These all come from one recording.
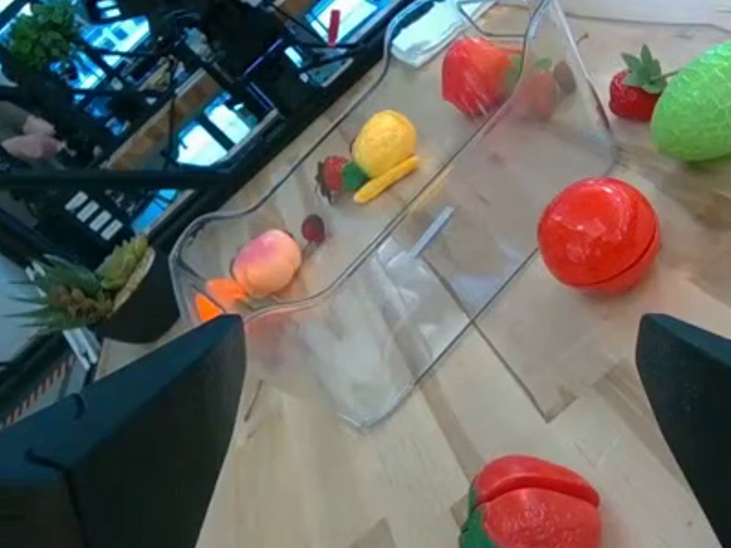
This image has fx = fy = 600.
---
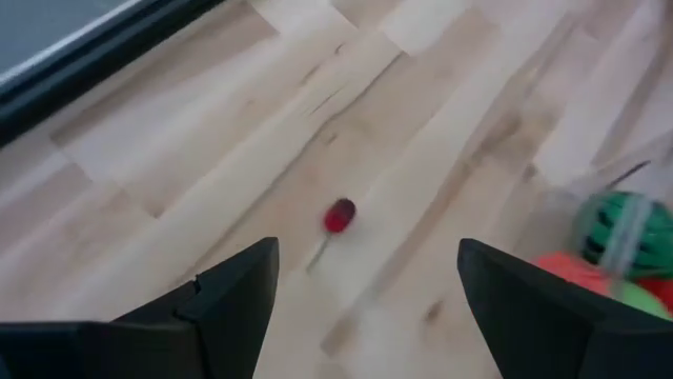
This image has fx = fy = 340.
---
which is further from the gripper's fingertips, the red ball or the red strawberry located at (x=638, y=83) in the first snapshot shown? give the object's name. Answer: The red strawberry.
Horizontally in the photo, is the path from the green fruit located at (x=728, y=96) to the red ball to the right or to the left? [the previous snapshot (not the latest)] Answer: Left.
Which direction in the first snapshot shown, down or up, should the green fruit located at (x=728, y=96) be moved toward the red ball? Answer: Down.
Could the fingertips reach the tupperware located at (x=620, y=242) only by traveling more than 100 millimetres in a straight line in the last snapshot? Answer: Yes.
